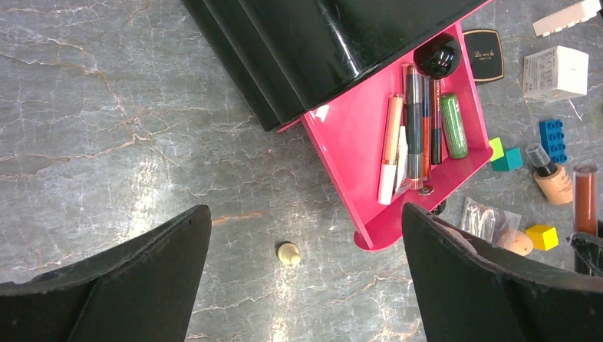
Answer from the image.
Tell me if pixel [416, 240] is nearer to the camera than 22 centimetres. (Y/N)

Y.

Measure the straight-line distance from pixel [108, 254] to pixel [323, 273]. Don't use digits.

Twenty-nine centimetres.

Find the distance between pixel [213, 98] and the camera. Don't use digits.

Thirty-two centimetres.

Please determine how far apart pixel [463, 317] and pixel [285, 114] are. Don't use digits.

Nineteen centimetres.

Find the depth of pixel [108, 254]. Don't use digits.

Nine centimetres.

